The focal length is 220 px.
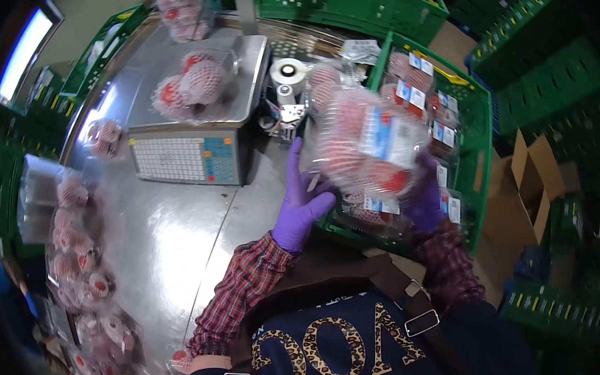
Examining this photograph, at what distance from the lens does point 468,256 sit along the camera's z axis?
0.28 metres

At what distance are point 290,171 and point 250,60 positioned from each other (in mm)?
325

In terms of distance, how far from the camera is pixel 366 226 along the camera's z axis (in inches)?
18.36

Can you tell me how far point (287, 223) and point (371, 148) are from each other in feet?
0.45

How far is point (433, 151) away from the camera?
59.1cm

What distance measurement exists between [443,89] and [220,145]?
723 mm

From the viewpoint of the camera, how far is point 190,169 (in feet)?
1.55

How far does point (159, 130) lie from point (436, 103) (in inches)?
31.85

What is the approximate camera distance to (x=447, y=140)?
1.784 feet

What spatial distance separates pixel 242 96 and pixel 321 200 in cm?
30.0

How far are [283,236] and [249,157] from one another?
0.32 meters

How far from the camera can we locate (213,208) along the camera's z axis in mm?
527

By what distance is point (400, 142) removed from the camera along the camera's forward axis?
0.821 ft

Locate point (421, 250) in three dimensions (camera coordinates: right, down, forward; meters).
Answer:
(0.195, 0.101, 0.294)

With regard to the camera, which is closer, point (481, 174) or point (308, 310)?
point (308, 310)

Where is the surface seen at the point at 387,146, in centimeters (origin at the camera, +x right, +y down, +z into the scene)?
(10.7, -5.1, 24.6)

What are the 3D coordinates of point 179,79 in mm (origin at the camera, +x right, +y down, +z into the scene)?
(-223, -197, 310)

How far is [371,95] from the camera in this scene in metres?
0.25

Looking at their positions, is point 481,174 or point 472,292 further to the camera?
point 481,174

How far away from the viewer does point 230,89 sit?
1.251 ft
